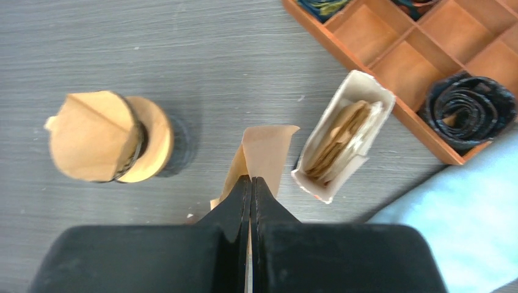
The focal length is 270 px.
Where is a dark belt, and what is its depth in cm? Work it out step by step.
Location: (468, 109)
Edge pixels: (441, 80), (496, 135)
Span in the image = sqrt((496 - 441)^2 + (135 - 80)^2) = 78 px
Actual span: about 9.4 cm
Distance from the camera = focal length * actual span / span in the image = 270 * 9.4 / 78 = 32.5 cm
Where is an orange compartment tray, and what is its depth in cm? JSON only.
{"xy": [410, 52], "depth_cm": 39.0}
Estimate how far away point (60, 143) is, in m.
0.301
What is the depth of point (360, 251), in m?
0.032
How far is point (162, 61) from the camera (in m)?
0.475
